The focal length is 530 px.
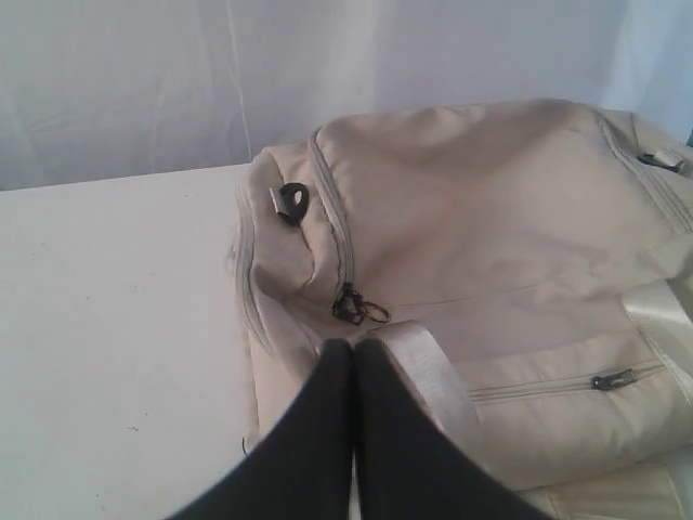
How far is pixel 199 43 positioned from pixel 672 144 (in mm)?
614

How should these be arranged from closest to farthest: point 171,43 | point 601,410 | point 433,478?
point 433,478 < point 601,410 < point 171,43

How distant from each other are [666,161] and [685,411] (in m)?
0.234

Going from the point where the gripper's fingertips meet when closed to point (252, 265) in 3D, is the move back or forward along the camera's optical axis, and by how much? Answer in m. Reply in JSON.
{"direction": "forward", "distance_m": 0.265}

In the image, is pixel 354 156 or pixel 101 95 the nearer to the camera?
pixel 354 156

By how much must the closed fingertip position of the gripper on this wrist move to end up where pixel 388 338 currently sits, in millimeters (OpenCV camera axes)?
(32, 48, 294)

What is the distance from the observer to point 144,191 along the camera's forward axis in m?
0.781

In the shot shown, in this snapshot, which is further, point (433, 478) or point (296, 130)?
point (296, 130)

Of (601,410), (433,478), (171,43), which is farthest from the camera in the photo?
(171,43)

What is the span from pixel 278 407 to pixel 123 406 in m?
0.147

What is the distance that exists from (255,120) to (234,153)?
0.231ft

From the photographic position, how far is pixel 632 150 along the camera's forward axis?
542mm

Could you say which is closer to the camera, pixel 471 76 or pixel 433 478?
pixel 433 478

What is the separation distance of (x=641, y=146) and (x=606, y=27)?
0.409 meters

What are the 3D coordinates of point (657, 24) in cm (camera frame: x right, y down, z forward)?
(50.4, -34.1, 86.8)

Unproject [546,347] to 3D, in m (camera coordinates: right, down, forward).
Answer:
(0.168, 0.093, 0.448)

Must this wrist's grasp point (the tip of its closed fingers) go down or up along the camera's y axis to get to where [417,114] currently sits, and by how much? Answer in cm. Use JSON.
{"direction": "up", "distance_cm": 15.3}

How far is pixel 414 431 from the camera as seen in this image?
8.0 centimetres

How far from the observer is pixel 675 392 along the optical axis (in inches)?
16.42

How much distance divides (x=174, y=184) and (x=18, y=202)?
20.6 centimetres

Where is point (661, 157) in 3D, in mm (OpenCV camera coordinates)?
(307, -76, 523)

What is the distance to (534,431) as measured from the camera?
39.0 cm

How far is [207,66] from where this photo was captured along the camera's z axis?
2.615 ft

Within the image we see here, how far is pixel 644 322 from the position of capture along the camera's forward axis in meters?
0.454

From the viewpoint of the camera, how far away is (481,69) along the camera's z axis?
86.5cm

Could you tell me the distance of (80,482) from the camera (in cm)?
42.0

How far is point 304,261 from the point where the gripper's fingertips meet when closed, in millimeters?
290
